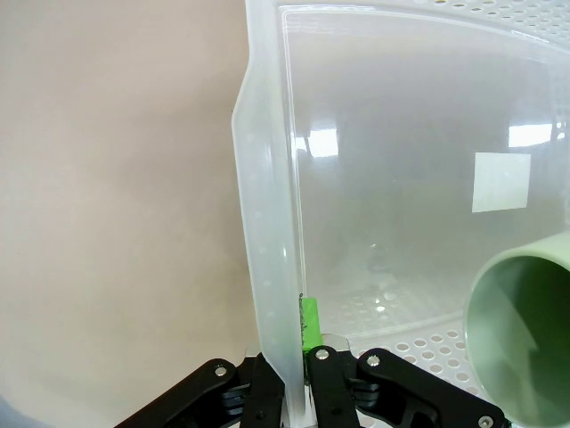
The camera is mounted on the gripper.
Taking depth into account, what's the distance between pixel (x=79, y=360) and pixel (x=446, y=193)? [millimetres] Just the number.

317

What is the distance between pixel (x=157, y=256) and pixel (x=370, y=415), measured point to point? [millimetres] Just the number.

156

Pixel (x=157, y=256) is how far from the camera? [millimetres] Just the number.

194

